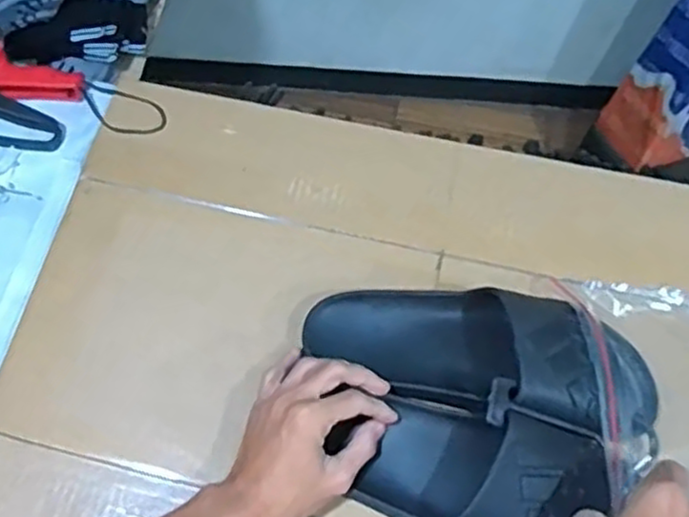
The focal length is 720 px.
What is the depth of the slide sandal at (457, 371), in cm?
59.1
